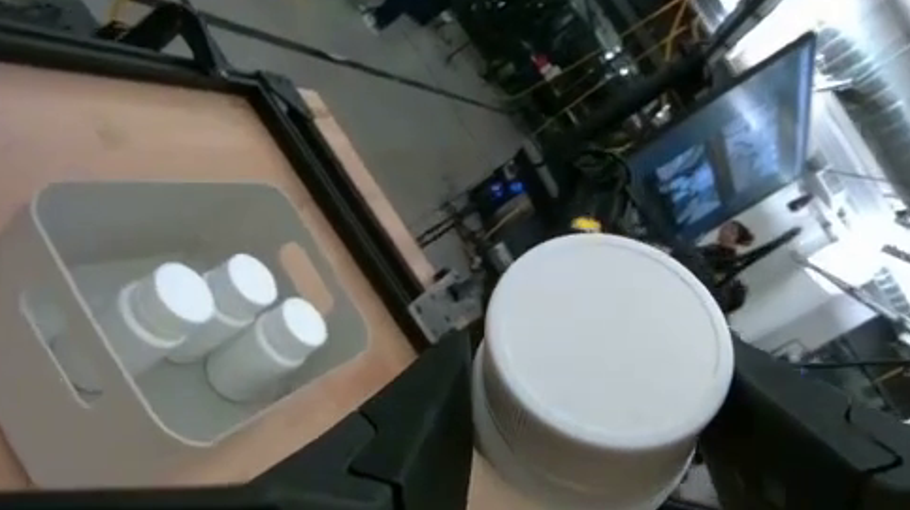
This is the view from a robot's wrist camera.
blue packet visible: 0
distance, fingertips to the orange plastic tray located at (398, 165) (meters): no orange plastic tray in this image
the basket located at (44, 386) L/R of the gripper: left
